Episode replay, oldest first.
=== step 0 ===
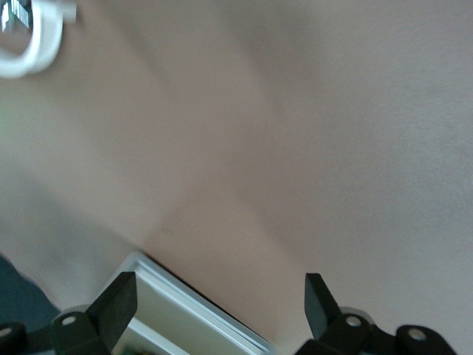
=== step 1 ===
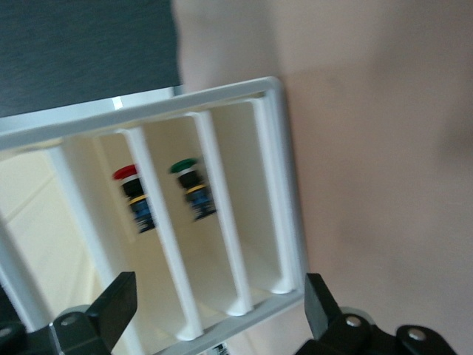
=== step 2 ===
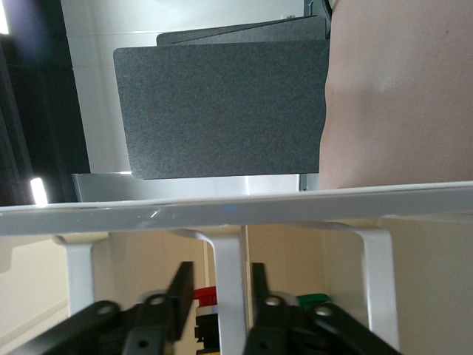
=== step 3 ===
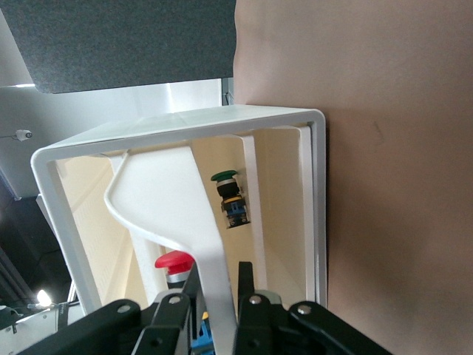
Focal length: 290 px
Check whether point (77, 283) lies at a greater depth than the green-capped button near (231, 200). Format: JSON {"answer": false}
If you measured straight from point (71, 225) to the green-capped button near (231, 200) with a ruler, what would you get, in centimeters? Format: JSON {"answer_cm": 18.9}
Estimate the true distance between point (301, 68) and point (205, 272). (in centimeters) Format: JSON {"answer_cm": 30.7}
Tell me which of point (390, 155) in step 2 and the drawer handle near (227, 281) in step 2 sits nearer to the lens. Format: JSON {"answer": "drawer handle near (227, 281) in step 2"}
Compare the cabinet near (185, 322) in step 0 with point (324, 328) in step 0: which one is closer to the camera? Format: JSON {"answer": "point (324, 328) in step 0"}
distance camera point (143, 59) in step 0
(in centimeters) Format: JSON {"answer_cm": 26.7}
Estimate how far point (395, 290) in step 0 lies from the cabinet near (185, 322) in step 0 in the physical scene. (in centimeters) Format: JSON {"answer_cm": 33.3}
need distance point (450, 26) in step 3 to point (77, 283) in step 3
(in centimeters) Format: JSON {"answer_cm": 37.3}
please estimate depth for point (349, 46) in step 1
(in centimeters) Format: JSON {"answer_cm": 21.0}
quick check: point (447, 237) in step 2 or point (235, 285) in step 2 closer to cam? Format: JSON {"answer": "point (235, 285) in step 2"}
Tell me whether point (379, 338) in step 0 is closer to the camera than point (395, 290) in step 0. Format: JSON {"answer": true}
